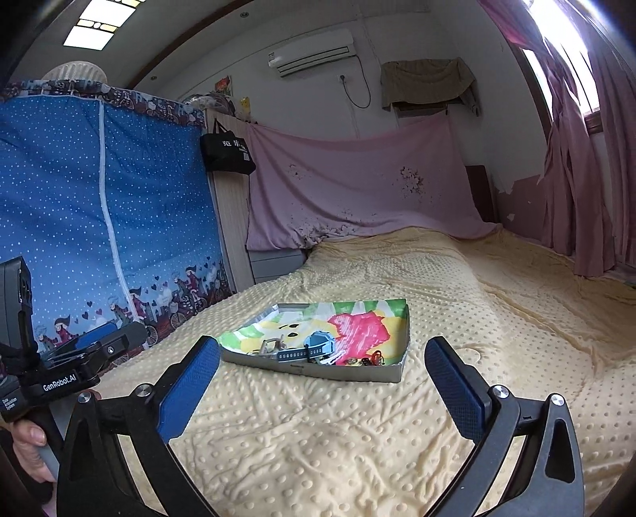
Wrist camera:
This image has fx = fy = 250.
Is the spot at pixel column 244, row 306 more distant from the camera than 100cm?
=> No.
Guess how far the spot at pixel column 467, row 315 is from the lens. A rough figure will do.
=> 46cm.
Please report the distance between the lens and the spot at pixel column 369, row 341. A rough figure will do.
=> 46cm.
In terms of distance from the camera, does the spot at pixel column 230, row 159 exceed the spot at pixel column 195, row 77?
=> No.
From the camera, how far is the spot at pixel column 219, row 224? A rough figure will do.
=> 149cm.
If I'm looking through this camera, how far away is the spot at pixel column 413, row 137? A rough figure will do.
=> 162cm.
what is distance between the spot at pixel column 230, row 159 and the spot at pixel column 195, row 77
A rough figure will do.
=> 210cm.
